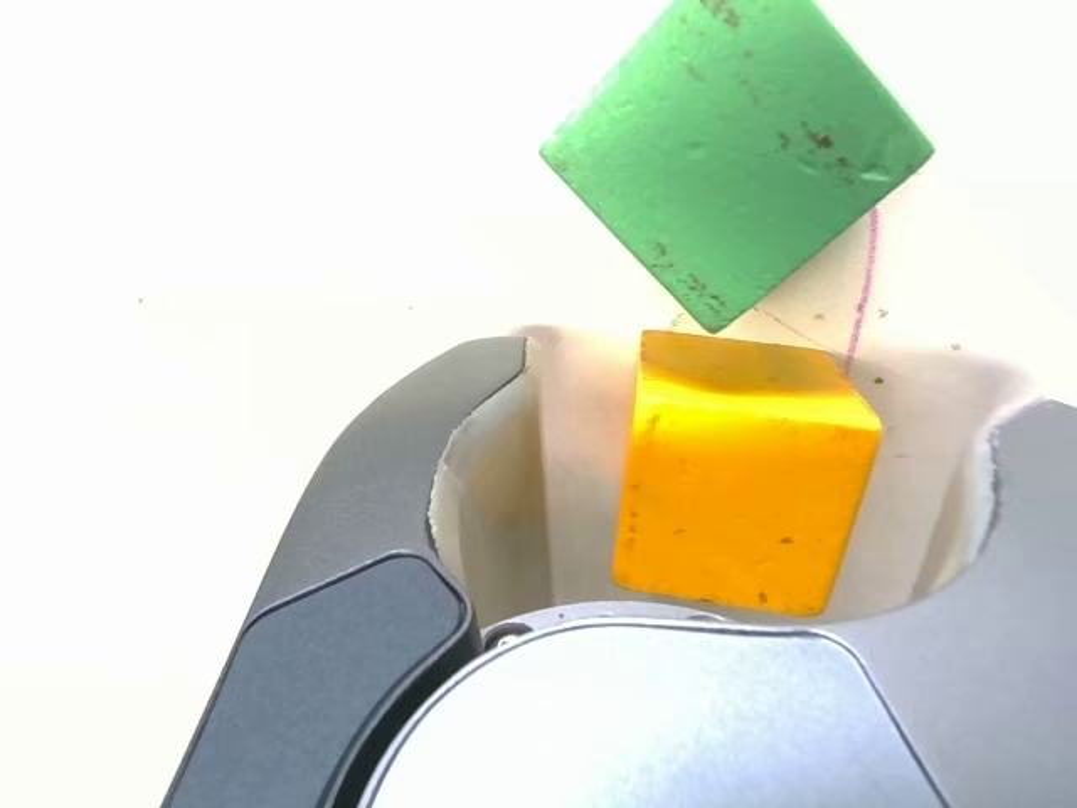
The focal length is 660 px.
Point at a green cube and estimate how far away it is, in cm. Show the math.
Position in the image: (742, 135)
Endpoints: (641, 40), (827, 243)
Size in pixels = √((827 − 641)² + (243 − 40)²) = 275 px
Physical size ≈ 3.9 cm
Distance = focal length × physical size / size in pixels = 660 × 3.9 / 275 = 9.4 cm
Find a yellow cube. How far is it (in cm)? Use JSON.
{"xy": [753, 446], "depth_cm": 11.1}
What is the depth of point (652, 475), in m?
0.12
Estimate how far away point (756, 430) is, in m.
0.11
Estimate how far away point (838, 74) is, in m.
0.09
